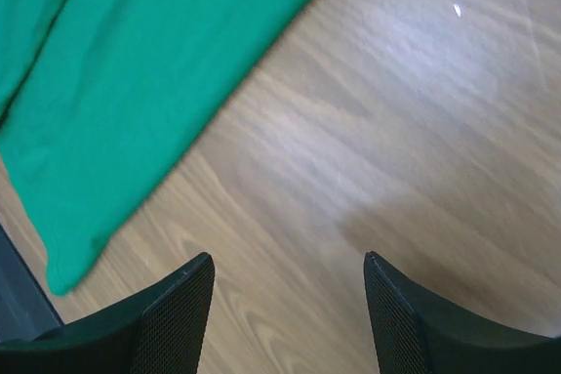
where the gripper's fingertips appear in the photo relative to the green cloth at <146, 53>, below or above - below
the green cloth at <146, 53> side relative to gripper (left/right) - left
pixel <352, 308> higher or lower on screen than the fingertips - lower
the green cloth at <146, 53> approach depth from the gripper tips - 153 millimetres
